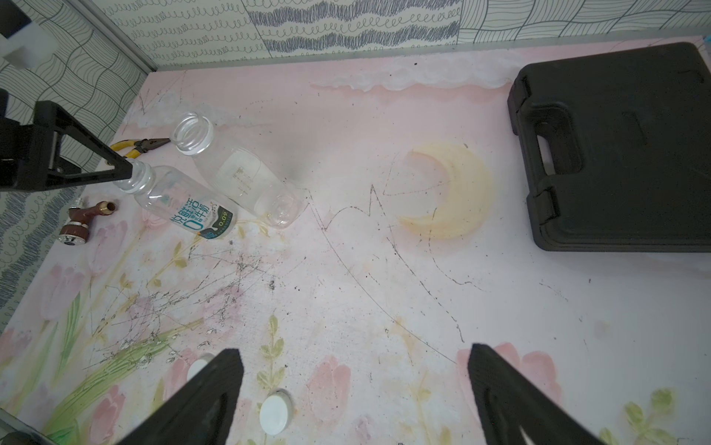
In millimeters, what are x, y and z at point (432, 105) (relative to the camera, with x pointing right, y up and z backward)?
(138, 179, -429)

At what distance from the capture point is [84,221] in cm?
50.4

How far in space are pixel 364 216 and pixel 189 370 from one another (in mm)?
335

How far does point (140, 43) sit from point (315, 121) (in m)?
0.570

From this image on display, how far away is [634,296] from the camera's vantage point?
0.278 meters

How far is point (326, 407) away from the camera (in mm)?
309

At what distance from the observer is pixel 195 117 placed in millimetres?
249

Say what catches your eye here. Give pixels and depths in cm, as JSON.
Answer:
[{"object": "bottle cap", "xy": [273, 416], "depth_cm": 30.8}]

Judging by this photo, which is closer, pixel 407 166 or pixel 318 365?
pixel 318 365

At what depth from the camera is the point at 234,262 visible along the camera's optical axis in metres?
0.410

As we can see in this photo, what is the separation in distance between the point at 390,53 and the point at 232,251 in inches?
18.39

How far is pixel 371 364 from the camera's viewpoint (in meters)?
0.314

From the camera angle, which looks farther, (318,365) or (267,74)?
(267,74)

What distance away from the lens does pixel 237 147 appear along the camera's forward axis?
27.9cm

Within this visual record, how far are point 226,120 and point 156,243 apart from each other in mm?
267

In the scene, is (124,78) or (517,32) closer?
(517,32)

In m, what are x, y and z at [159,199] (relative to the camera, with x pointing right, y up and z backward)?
(-0.246, 0.021, -0.317)

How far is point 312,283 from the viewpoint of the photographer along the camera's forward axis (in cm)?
36.8
